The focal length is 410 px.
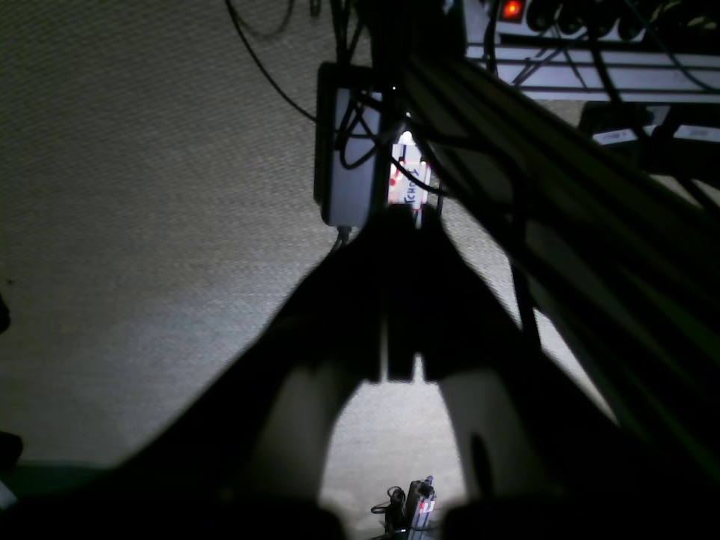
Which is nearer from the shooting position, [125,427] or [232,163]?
[232,163]

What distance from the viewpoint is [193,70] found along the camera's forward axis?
537 millimetres

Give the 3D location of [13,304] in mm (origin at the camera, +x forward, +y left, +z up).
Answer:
(714, 557, -56)

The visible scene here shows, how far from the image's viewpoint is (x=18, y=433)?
0.893 metres

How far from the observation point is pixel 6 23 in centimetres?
50.0

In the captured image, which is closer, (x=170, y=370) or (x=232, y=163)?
(x=232, y=163)

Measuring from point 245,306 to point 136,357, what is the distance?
237mm

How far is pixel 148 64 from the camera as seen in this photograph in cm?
53.1

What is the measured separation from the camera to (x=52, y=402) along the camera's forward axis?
2.784ft

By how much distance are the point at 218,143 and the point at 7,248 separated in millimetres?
363

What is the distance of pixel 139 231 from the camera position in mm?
657

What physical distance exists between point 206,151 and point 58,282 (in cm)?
33.8

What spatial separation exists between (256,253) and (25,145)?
32.3cm

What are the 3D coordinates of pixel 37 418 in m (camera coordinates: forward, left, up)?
(0.872, 0.639, -0.296)

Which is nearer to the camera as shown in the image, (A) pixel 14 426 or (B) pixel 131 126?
(B) pixel 131 126

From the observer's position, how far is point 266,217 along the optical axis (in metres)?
0.655

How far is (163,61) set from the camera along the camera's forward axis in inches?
20.90
